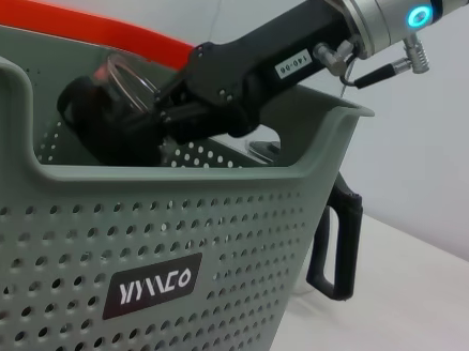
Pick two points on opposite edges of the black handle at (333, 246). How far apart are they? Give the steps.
True size: about 10.3 cm
Opposite edges: (328, 297), (342, 177)
Size in pixels = sqrt((342 - 328)^2 + (297 - 177)^2) = 121 px
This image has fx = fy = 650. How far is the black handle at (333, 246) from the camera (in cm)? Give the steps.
Depth = focal length * true size / size in pixels = 650 * 10.3 / 121 = 55.3 cm
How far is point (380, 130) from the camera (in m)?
0.963
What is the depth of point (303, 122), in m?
0.445
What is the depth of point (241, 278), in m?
0.347
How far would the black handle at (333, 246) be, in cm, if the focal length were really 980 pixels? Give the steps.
Depth = focal length * true size / size in pixels = 980 * 10.3 / 121 = 83.4 cm
